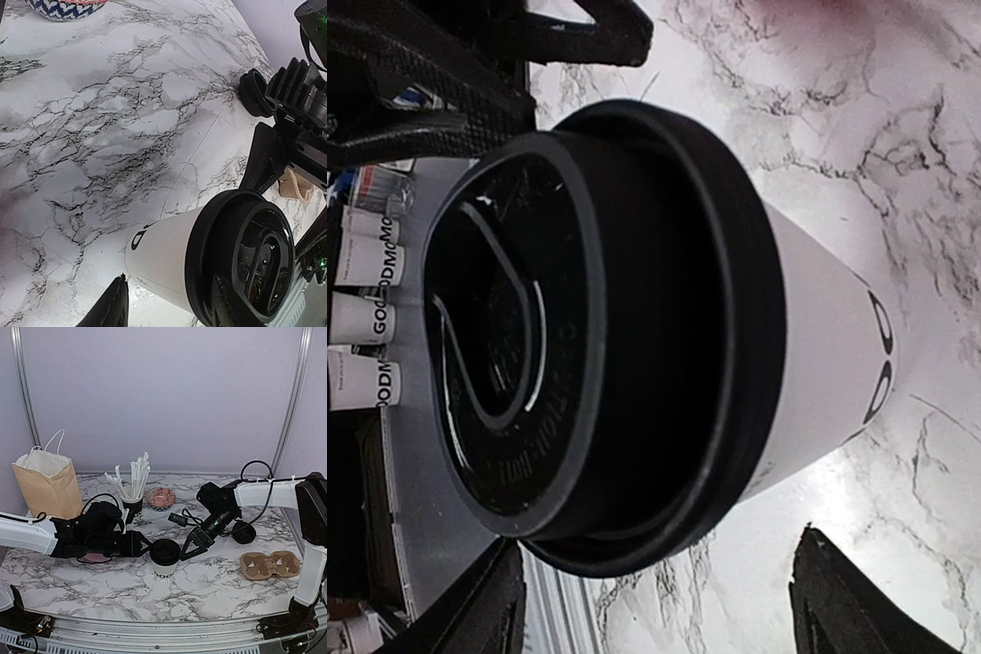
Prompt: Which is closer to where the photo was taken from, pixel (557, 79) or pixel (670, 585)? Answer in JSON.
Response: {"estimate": "pixel (670, 585)"}

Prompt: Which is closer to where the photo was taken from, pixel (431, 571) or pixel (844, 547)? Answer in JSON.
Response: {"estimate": "pixel (844, 547)"}

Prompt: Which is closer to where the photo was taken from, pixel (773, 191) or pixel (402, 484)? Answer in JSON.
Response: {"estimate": "pixel (773, 191)"}

